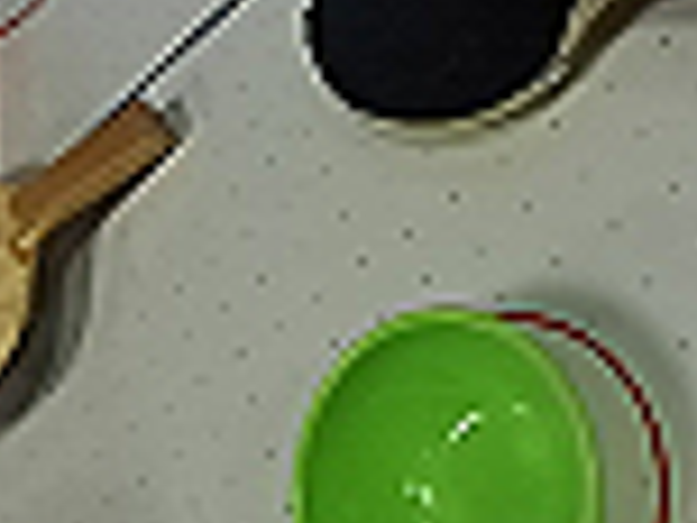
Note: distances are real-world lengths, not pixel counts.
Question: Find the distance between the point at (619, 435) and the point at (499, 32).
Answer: It comes to 161 mm.

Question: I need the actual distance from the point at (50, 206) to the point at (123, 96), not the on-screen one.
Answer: ~83 mm

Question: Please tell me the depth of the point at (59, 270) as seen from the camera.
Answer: The point at (59, 270) sits about 515 mm away.

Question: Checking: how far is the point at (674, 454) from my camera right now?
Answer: Maybe 257 mm.

